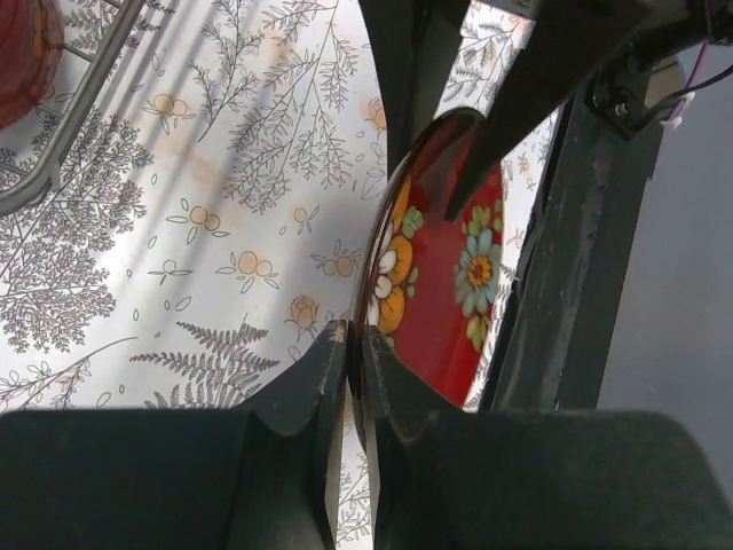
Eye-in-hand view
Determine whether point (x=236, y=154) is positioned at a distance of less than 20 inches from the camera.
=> yep
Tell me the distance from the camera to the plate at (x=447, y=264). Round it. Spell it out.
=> eight inches
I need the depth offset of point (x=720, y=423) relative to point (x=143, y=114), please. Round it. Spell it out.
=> eleven inches
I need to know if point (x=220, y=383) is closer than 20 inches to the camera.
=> yep
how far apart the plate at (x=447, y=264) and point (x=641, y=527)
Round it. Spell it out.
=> seven inches
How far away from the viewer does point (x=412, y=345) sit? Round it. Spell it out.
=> seven inches
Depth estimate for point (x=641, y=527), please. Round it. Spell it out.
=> one inch
